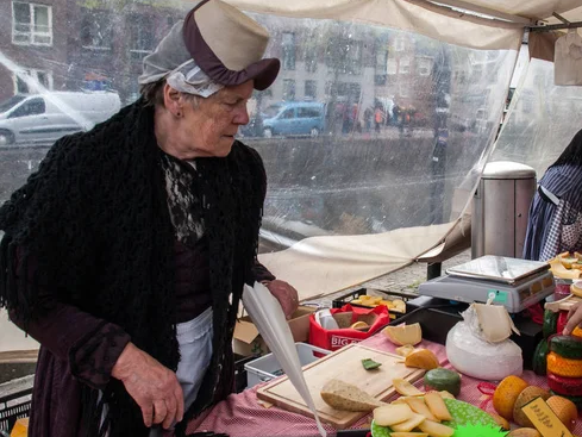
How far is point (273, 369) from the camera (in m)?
2.37
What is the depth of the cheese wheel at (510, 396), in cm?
159.3
